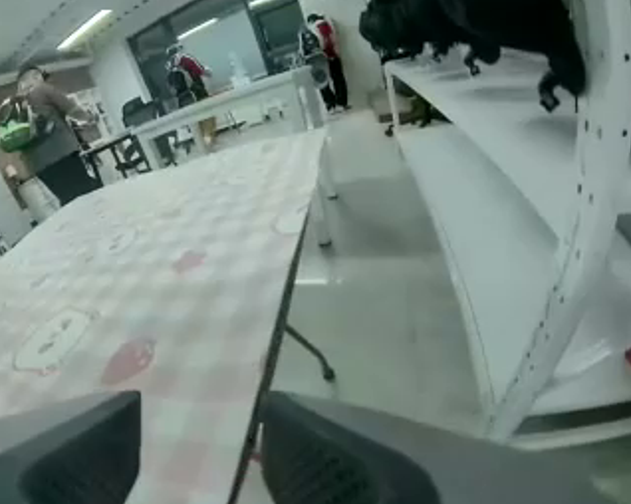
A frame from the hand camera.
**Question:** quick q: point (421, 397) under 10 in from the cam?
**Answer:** No

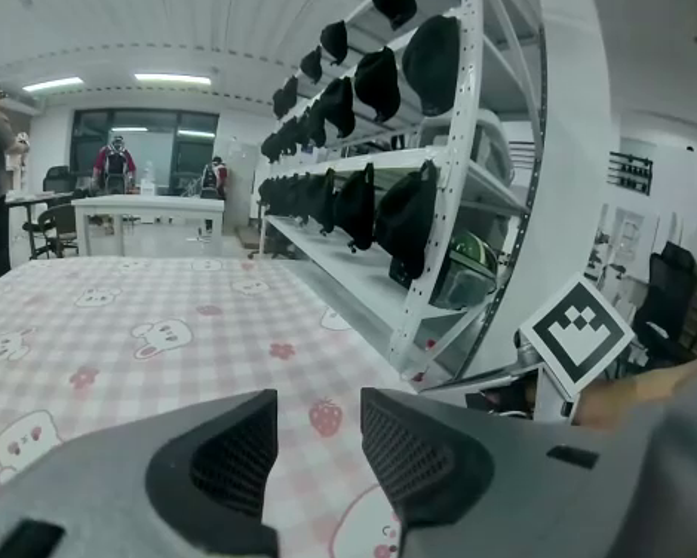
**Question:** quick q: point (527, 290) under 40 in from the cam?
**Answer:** Yes

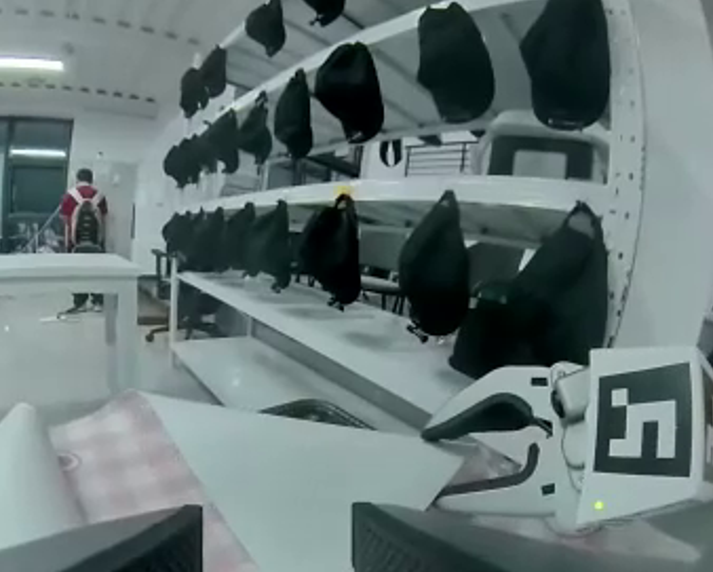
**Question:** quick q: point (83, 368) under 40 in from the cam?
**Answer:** No

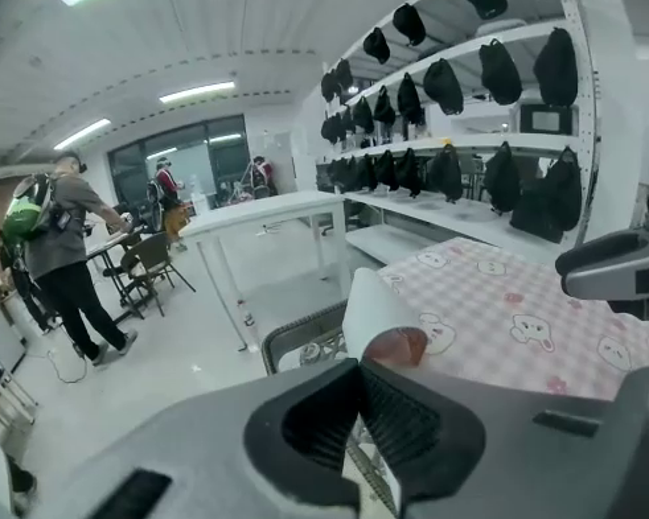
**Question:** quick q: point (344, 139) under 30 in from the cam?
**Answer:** No

